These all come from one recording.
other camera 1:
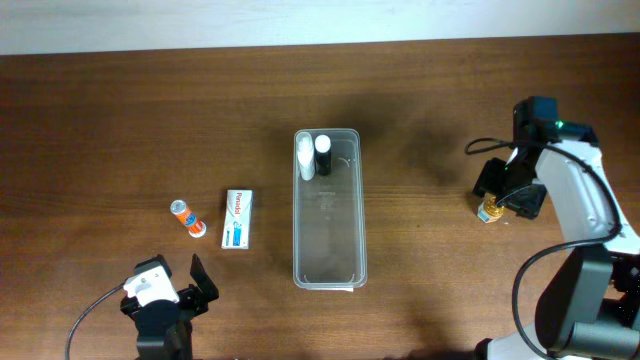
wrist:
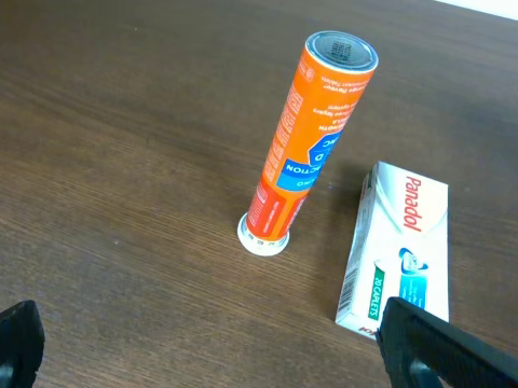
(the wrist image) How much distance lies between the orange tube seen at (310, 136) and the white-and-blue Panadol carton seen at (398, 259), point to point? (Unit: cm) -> I'd say 11.0 cm.
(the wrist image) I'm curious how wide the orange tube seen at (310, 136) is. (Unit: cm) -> Something like 2.7 cm.
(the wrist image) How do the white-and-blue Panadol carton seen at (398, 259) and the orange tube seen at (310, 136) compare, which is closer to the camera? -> The orange tube is in front.
